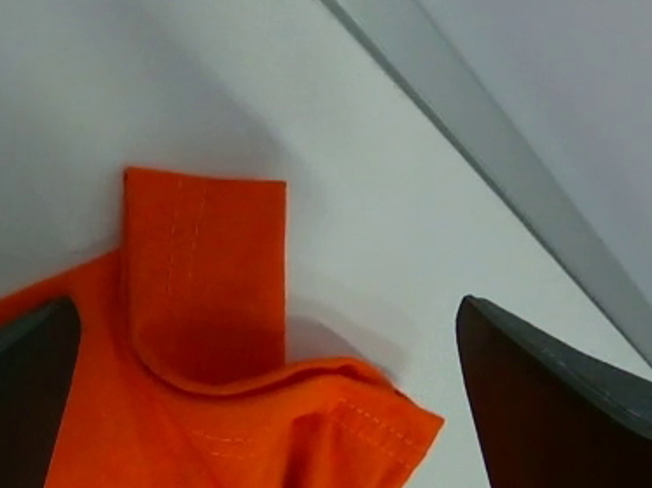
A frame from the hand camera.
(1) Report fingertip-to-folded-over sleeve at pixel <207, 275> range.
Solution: 26mm
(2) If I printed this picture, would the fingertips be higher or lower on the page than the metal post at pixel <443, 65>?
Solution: lower
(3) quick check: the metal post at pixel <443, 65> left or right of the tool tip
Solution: right
